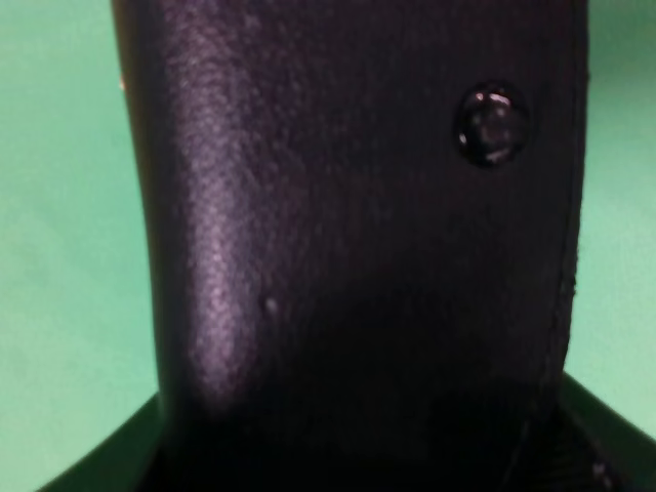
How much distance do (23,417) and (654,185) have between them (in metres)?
0.267

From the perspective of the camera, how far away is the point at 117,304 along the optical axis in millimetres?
259

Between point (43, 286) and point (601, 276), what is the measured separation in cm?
22.2

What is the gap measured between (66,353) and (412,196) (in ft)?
0.785

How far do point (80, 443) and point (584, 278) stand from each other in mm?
214

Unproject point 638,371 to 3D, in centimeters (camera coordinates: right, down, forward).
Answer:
(10.8, 4.5, 21.9)

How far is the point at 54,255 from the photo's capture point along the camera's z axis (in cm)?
26.5

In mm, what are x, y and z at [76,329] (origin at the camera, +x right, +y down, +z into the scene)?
(-106, 37, 265)

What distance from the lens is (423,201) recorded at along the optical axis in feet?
0.218

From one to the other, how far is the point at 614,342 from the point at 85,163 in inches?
8.40

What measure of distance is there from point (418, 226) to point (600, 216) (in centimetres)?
17.4

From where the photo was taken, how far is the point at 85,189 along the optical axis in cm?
25.8

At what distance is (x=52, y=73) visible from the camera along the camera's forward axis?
0.255 m

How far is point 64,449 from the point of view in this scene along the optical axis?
27.0 cm

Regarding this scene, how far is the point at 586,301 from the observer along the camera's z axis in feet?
0.728

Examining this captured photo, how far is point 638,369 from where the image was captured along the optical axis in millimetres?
219

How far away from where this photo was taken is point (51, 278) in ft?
0.874

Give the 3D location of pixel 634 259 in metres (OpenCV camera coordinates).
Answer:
(0.106, 0.006, 0.216)
